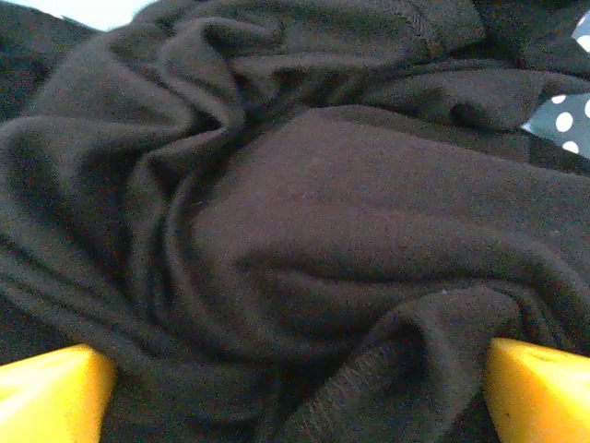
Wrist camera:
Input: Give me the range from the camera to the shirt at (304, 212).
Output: 94 millimetres
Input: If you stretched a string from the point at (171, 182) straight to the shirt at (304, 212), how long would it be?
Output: 41 millimetres
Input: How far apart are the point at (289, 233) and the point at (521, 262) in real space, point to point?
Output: 56 millimetres
